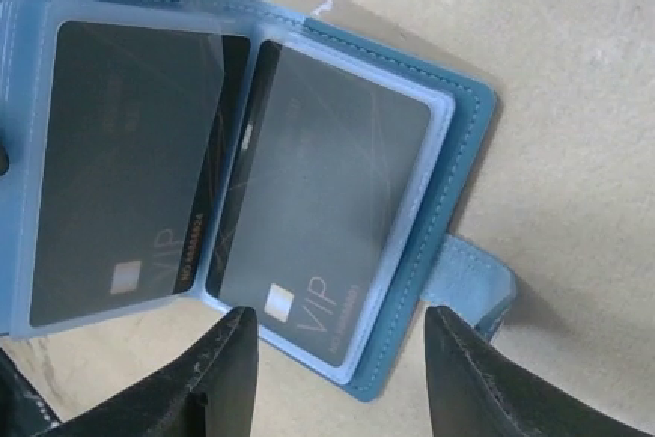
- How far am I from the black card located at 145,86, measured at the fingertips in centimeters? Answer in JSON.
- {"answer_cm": 7.9}
